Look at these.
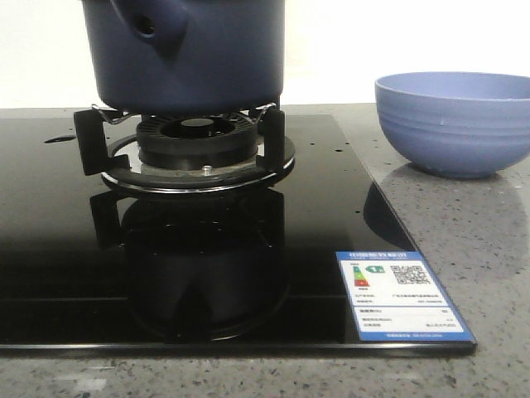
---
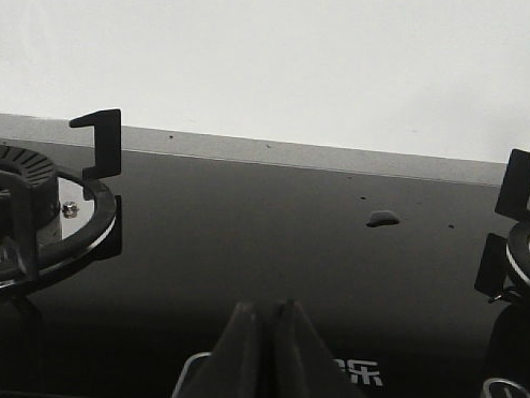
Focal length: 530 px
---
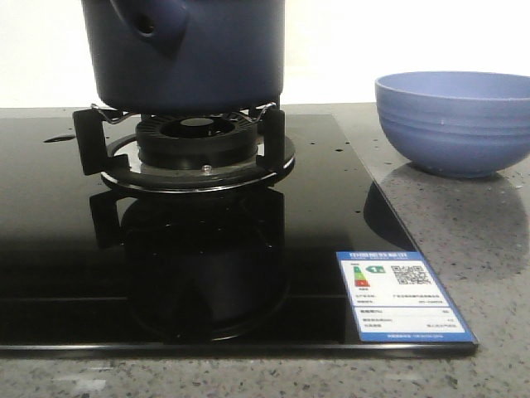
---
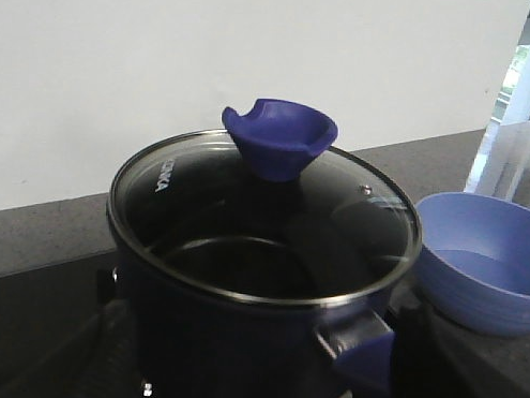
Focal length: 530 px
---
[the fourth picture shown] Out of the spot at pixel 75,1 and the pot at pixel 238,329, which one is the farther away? spot at pixel 75,1
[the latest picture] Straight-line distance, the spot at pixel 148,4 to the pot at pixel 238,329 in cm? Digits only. 33.7
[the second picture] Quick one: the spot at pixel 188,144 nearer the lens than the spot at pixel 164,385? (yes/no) No
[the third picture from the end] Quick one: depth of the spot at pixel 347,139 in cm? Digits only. 56.7
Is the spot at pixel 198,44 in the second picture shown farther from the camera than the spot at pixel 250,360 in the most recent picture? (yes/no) Yes
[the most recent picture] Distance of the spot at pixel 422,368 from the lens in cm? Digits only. 9.7
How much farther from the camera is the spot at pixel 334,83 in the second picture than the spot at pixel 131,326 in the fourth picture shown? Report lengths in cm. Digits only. 43.9
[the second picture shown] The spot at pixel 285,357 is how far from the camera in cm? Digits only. 8.9
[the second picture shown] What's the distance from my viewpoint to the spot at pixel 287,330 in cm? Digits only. 9.8
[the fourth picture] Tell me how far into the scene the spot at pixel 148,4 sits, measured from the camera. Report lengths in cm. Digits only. 46.3
